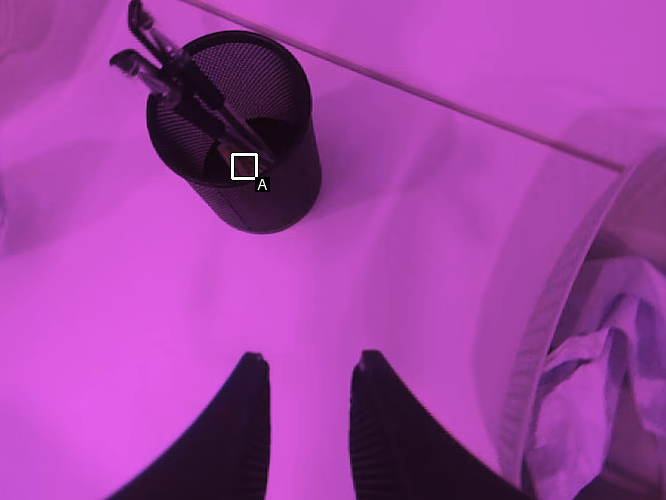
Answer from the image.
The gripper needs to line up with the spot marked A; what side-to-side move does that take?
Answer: Left by 36mm.
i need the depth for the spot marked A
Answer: Approximately 362mm.
